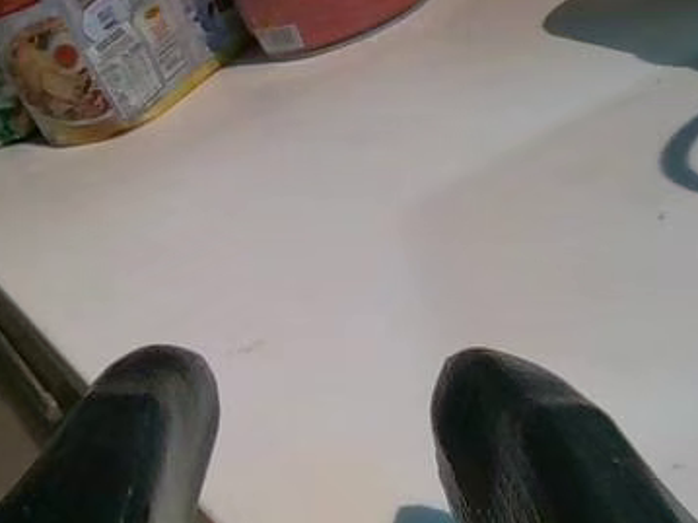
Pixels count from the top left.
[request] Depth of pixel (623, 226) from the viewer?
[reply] Approximately 20.7 centimeters
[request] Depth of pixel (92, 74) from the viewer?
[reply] Approximately 42.4 centimeters
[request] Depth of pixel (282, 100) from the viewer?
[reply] Approximately 39.6 centimeters
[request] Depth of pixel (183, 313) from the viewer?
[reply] Approximately 24.5 centimeters
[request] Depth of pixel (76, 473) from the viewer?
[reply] Approximately 6.8 centimeters
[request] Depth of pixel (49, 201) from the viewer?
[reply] Approximately 39.2 centimeters
